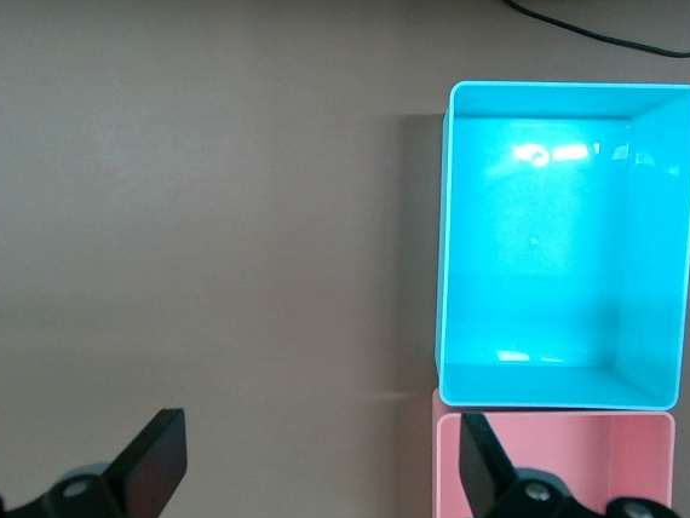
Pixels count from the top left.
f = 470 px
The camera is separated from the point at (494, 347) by 22 in.
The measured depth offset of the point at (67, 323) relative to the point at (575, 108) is 3 in.
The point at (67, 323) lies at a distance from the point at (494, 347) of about 21 in.
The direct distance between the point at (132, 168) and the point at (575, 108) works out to 20 in.
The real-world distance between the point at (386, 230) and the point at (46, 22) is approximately 19 in.
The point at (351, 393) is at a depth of 23 in.
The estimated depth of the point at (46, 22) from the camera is 22 in.
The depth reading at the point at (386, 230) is 22 in.
